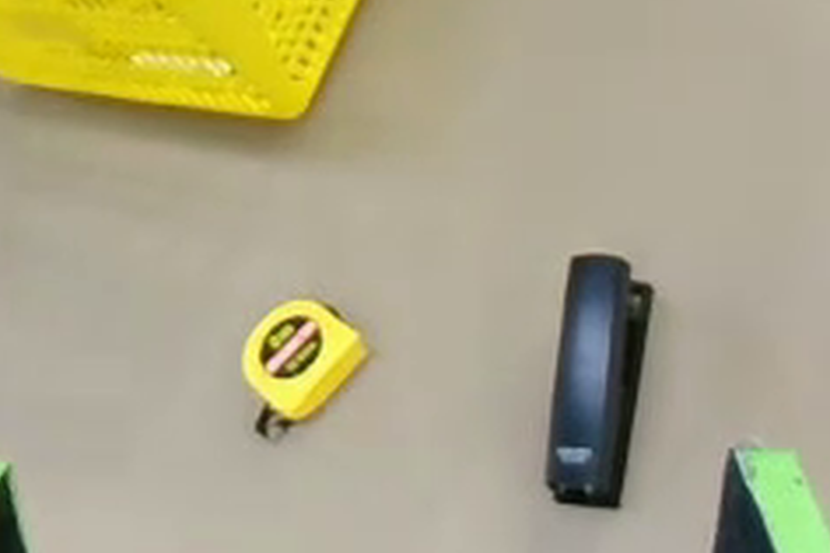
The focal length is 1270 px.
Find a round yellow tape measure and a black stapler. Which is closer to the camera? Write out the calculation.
Round yellow tape measure: at (302, 351), depth ≈ 67.6 cm
Black stapler: at (607, 309), depth ≈ 58.5 cm
Depths: 58.5 < 67.6
Closer: black stapler
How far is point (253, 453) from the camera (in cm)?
67.4
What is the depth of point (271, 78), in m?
0.749
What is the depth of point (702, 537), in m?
0.551
